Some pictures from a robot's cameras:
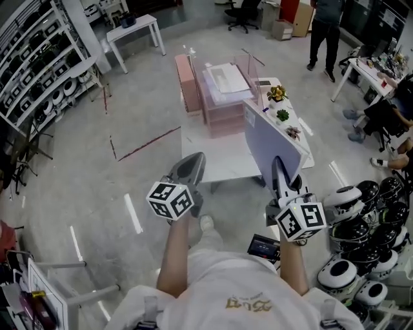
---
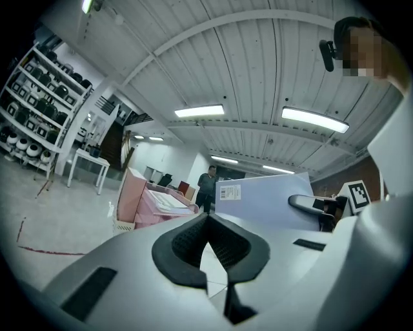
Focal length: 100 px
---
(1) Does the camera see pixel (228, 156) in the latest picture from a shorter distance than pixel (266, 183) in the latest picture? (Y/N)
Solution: N
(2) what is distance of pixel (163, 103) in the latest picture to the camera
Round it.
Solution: About 8 ft from the camera.
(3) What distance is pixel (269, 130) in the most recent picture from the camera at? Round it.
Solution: Looks like 6 ft.
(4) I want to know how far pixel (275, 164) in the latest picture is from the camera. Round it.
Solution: It's roughly 11 ft from the lens.
